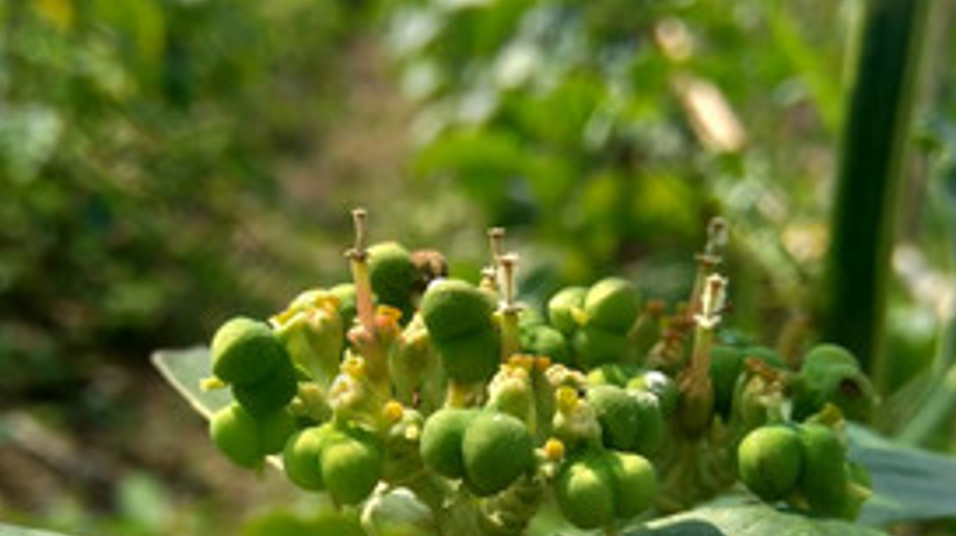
Let me know the depth of the green round fruit located at <824, 471>. Give it in mm.
119

From the camera's point of view, is the cluster of green fruit located at <534, 401> more than 66 millimetres away?
Yep

Estimate depth: the spot at <810, 471>. Give it in mm.
119

From where this photo was taken, how far away is the spot at <485, 352>, in mm?
121

From the spot at <625, 495>, how far is the green round fruit located at <824, 471>, in mm?
13

Where along the depth axis is the spot at <243, 397>, counting from the camera, in mm?
123

What's the range from the camera to the spot at <625, 495>, in mm?
115

